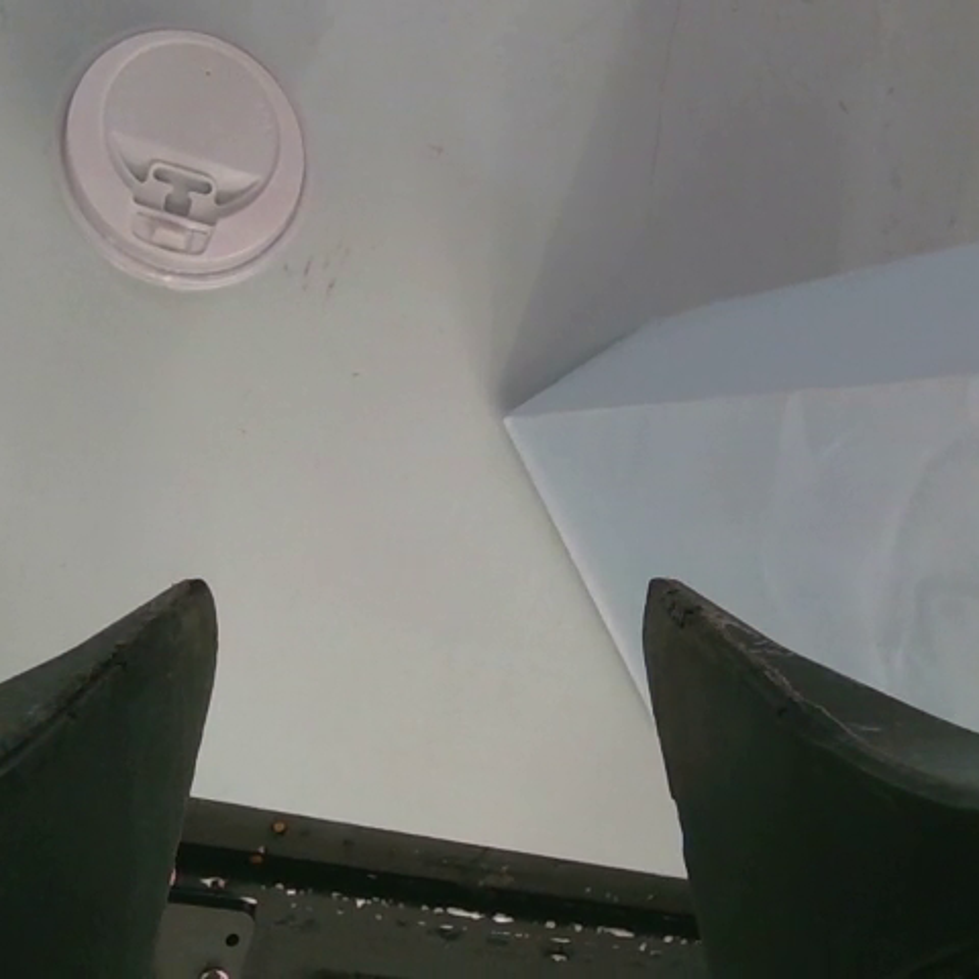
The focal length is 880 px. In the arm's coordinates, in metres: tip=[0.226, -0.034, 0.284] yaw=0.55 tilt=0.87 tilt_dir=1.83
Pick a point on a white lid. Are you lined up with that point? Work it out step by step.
White lid: pixel (182, 127)
Going straight down, the gripper lands at: (240, 499)
Offset right in the image: about -0.029 m
Offset up in the image: about 0.134 m
Image right, in the arm's axes = (cos(yaw), sin(yaw)) = (cos(0.55), sin(0.55)) = (0.853, 0.523)
Image up, in the arm's axes = (-sin(yaw), cos(yaw)) = (-0.523, 0.853)
Move = offset right * image right + offset up * image up = -0.029 * (0.853, 0.523) + 0.134 * (-0.523, 0.853) = (-0.095, 0.099) m
Goal = tip + move = (0.226, -0.034) + (-0.095, 0.099) = (0.131, 0.065) m
Distance to move = sqrt((-0.095)^2 + 0.099^2) = 0.137 m
Lined up (within 0.02 m)? 0.137 >= 0.02, so no
